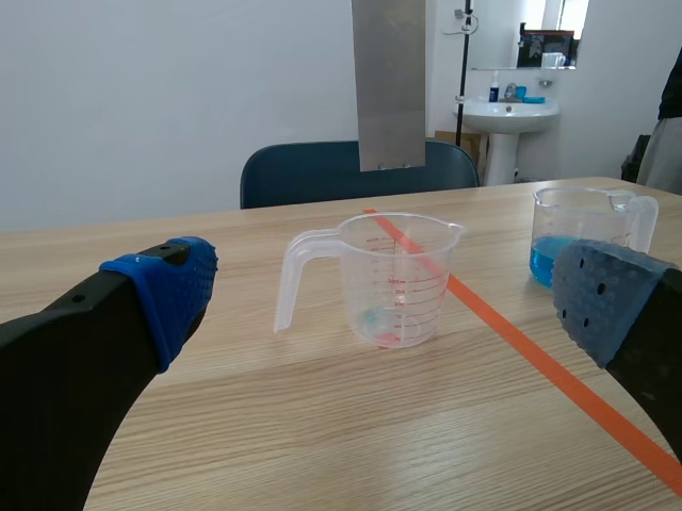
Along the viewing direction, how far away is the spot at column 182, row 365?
31.1 cm.
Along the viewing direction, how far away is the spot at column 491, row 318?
36.7 cm.
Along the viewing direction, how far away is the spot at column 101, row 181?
100.2 cm.
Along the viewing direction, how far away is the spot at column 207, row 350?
32.8 cm.
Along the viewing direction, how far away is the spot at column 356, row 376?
29.9 cm.
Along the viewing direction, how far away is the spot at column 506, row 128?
245.4 cm.
